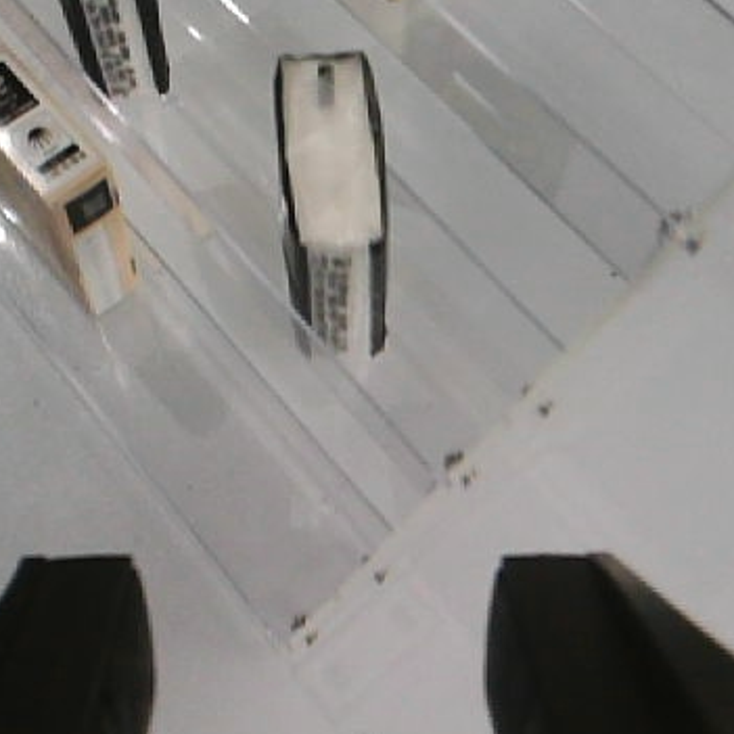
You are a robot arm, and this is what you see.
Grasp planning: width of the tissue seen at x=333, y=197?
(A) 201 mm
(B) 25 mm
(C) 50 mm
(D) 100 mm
B

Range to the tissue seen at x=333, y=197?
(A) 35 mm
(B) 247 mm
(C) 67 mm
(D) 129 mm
B

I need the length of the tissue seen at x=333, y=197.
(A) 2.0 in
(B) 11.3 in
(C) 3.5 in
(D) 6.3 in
C

